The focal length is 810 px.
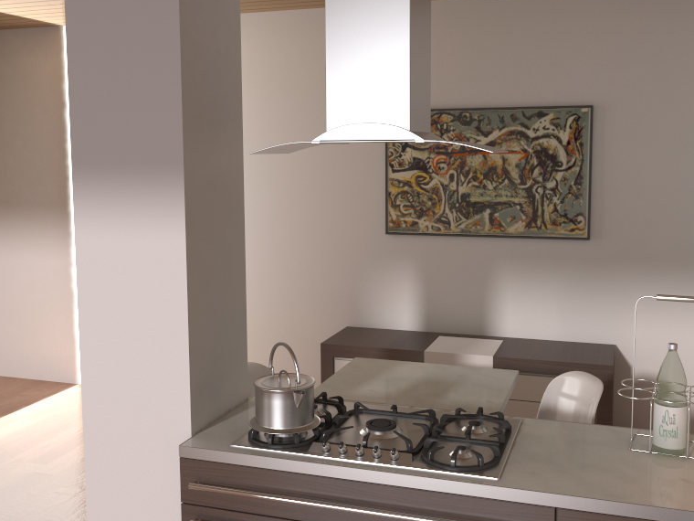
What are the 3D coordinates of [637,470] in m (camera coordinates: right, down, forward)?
(0.80, 0.57, 2.24)

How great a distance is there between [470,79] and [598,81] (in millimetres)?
758

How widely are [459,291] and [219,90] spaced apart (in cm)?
293

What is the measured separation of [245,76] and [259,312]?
1.63 metres

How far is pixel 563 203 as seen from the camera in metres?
4.89

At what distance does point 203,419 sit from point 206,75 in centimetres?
108

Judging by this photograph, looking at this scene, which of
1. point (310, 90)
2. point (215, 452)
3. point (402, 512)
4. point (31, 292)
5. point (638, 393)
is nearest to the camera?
point (402, 512)

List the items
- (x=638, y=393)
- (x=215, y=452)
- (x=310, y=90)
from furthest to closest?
(x=310, y=90) > (x=638, y=393) > (x=215, y=452)

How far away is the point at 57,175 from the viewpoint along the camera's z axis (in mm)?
6078

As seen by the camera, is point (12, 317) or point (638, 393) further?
point (12, 317)

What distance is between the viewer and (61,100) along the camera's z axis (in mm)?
5981

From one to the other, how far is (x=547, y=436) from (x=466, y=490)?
455 mm

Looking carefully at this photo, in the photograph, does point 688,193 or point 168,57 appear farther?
point 688,193

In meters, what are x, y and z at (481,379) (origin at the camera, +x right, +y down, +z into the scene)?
(0.60, 0.53, 3.63)

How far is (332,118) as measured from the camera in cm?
231

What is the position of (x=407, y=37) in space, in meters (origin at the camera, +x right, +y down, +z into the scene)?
(0.17, -0.61, 2.21)

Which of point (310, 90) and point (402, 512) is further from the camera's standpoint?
point (310, 90)

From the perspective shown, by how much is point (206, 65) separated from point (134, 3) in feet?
0.91

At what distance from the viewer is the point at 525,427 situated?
2.58 meters

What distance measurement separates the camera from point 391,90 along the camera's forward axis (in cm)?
224

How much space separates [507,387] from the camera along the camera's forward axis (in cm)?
352

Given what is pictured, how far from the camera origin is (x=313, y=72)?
531cm

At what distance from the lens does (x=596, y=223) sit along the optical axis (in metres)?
4.86
